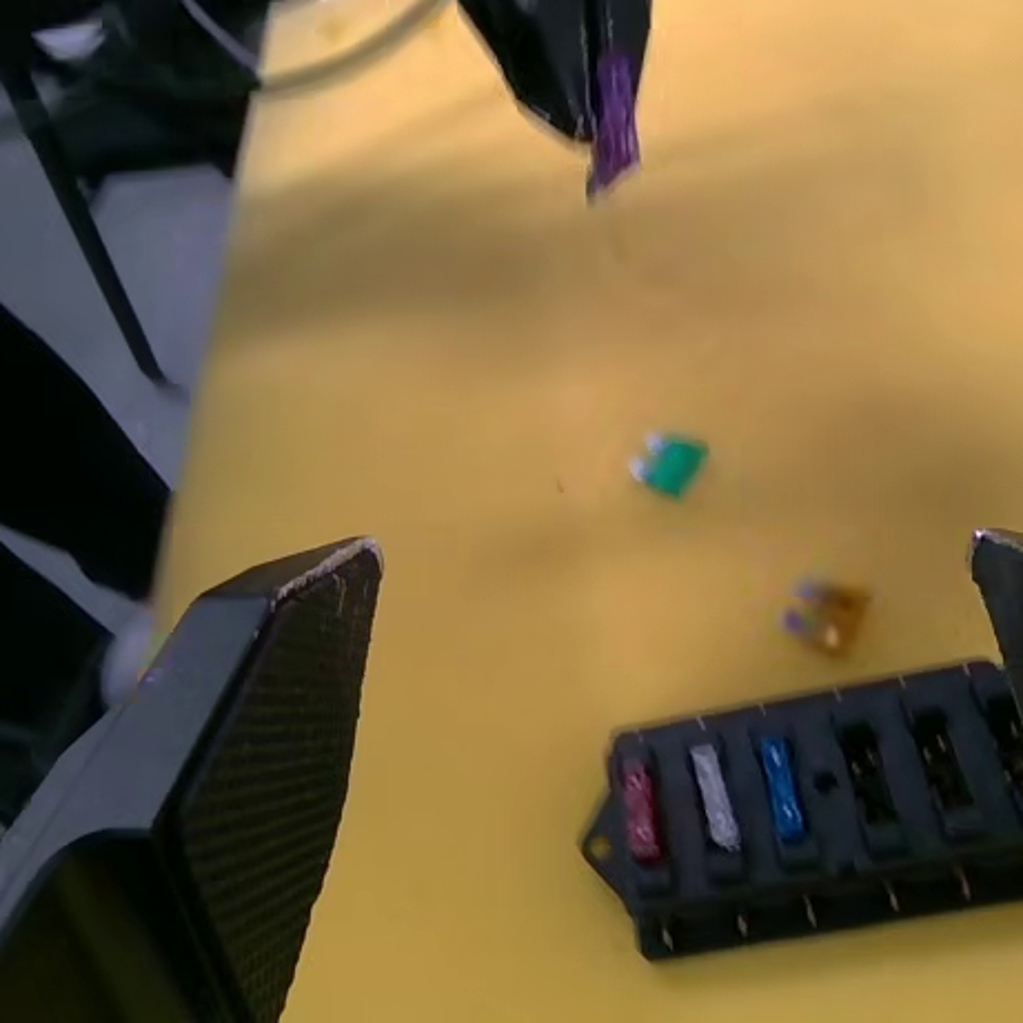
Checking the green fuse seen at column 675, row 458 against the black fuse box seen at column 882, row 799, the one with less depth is the black fuse box.
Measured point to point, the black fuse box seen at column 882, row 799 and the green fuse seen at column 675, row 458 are eleven centimetres apart.
